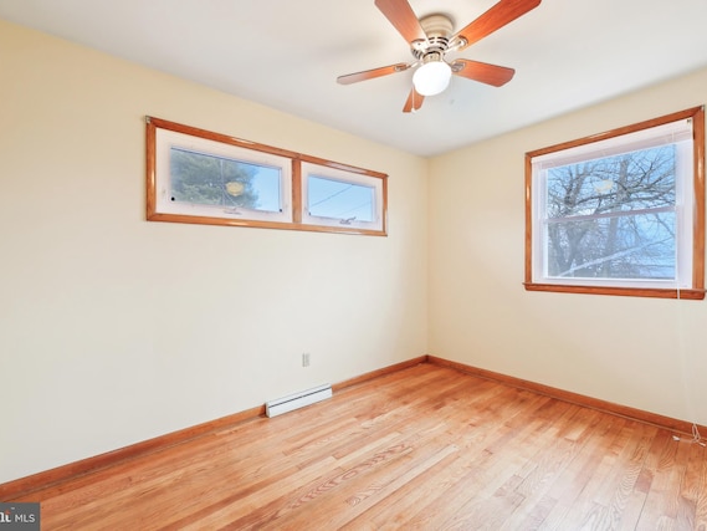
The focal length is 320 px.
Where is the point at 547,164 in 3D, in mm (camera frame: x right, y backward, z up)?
(1788, -2931, 931)

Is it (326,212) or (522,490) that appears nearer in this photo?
(522,490)

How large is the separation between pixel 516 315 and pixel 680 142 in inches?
69.4

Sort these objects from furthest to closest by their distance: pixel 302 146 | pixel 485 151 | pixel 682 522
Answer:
1. pixel 485 151
2. pixel 302 146
3. pixel 682 522

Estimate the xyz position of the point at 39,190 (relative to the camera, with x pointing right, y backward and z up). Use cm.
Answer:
(-173, -172, 41)

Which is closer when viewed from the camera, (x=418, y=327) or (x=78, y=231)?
(x=78, y=231)

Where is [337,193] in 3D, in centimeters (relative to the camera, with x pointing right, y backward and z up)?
(-16, -307, 70)

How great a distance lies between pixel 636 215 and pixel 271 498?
3.18 meters

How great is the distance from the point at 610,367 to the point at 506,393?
85 centimetres

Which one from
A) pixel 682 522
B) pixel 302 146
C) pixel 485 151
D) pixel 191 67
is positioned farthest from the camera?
pixel 485 151

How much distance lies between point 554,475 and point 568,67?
2520 millimetres

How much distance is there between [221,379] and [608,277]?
3.19 m

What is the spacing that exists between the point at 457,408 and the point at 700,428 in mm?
1573

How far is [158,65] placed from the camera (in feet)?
6.67

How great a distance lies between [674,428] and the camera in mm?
2283

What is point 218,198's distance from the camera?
7.72ft

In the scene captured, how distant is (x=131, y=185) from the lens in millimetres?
1995

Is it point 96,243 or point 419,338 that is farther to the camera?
point 419,338

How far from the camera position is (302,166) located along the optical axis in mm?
2788

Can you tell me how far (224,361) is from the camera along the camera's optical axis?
7.79ft

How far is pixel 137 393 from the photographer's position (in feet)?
6.61

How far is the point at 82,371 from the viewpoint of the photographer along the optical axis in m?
1.85

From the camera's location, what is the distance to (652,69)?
82.6 inches
